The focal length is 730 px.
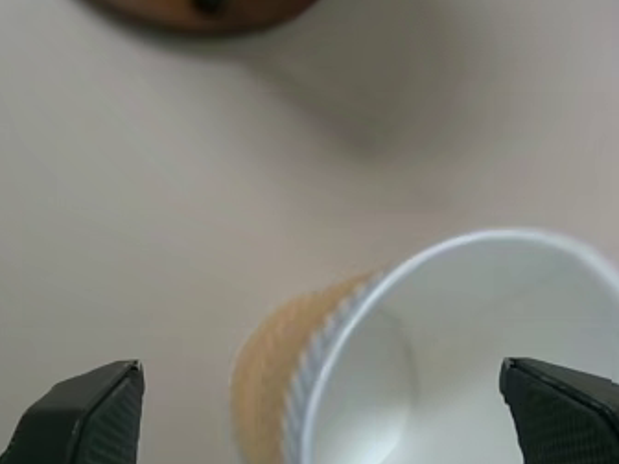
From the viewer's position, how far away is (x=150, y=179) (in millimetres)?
191

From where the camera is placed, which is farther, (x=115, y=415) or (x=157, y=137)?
(x=157, y=137)

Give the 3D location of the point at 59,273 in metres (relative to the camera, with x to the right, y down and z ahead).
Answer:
(-0.064, 0.011, 0.181)

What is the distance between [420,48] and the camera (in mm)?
222

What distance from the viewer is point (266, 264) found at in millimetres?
202

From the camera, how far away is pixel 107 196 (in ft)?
0.61

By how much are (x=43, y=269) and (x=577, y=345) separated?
0.414ft

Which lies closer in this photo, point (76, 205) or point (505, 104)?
point (76, 205)

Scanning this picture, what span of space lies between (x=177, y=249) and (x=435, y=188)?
8.0cm

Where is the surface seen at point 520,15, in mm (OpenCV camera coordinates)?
(64, -66, 235)

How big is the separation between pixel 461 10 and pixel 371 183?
0.06 meters

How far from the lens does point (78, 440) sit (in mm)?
70

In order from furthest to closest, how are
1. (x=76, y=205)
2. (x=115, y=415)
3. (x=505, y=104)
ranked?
1. (x=505, y=104)
2. (x=76, y=205)
3. (x=115, y=415)

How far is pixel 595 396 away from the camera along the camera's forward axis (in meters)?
0.08

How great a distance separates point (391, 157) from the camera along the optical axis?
0.22 m

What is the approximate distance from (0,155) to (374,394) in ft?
0.37

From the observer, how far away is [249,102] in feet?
0.66

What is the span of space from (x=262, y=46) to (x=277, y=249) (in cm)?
5.6

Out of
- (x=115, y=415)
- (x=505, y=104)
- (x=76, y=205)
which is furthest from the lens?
(x=505, y=104)

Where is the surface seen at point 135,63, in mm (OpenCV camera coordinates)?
(-46, -44, 192)

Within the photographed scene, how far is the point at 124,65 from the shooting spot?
0.627 ft

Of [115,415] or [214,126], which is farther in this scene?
[214,126]

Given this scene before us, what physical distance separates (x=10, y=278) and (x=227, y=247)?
0.188ft
